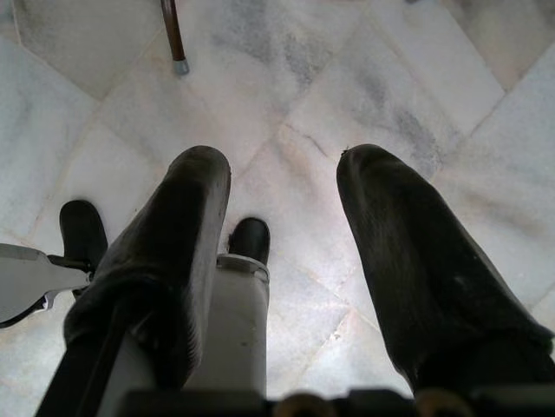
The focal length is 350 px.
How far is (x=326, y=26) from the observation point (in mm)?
630

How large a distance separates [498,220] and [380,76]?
1.160 ft

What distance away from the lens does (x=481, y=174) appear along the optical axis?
655mm

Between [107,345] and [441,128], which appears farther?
[441,128]

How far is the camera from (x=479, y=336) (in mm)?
73

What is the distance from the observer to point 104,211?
24.99 inches

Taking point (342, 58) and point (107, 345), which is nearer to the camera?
point (107, 345)

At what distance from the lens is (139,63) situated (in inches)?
24.47

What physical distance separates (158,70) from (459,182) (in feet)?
1.94

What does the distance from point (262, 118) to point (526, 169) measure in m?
0.51

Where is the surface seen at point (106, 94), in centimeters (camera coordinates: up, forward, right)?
(19.0, 62.3, -30.3)

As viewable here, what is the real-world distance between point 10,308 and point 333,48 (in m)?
0.62

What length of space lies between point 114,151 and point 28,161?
156 mm

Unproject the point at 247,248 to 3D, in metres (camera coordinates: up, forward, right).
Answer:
(-0.081, 0.604, -0.049)

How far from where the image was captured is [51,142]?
0.63 metres

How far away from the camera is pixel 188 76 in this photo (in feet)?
2.06

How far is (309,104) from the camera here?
0.64 metres

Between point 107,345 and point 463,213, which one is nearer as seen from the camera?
point 107,345

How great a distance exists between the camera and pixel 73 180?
2.069 ft

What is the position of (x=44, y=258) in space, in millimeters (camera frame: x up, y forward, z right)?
(-77, 462, -308)

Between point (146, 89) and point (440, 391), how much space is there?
663 mm
